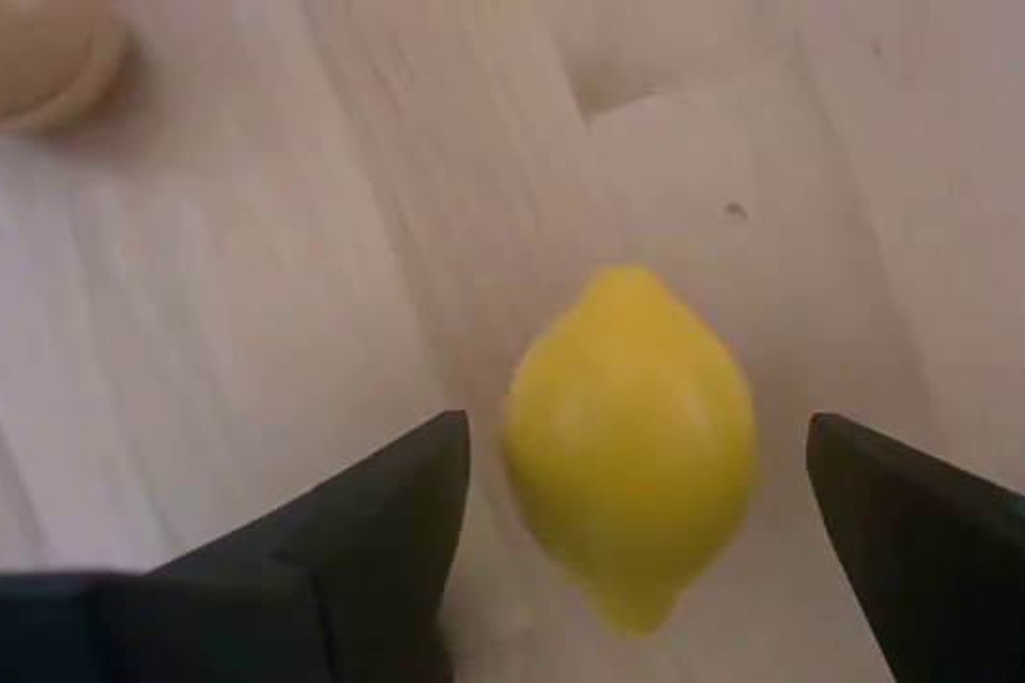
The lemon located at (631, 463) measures 4.5 cm across.
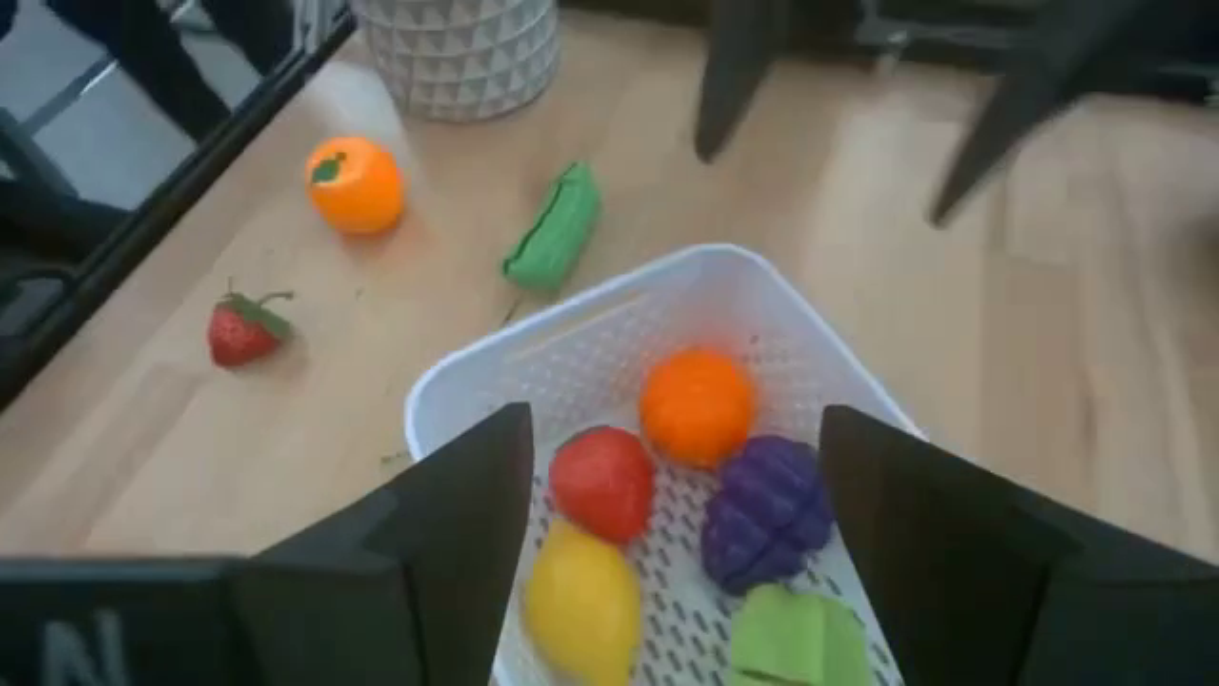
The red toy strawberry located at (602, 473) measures 4.1 cm across.
